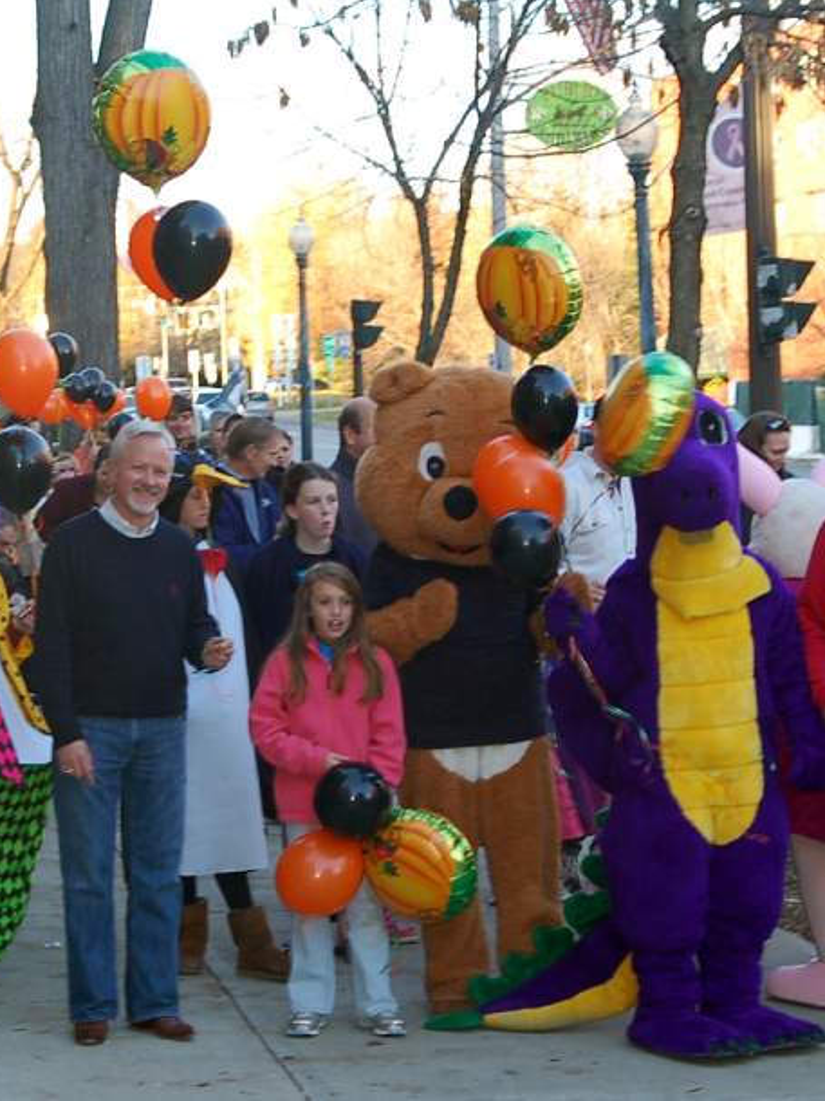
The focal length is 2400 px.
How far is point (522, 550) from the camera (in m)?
7.160
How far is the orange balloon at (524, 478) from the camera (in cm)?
755.5
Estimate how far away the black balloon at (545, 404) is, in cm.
766.8
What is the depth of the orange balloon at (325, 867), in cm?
721.1
